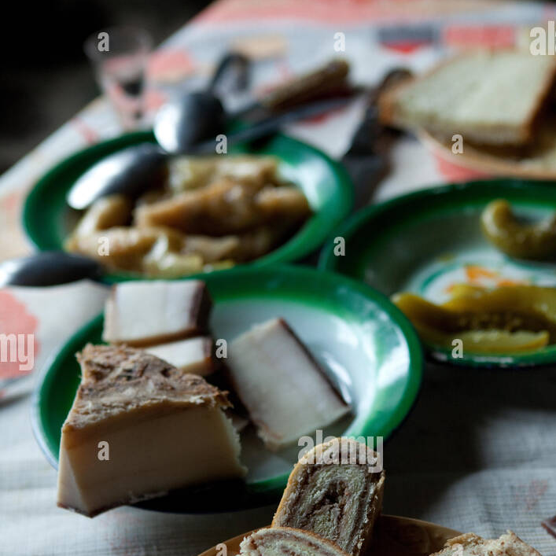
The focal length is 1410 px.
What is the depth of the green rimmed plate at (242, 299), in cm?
77.9
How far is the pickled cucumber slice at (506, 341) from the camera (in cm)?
78.2
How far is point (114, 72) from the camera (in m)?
1.004
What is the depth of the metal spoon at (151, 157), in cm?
92.5
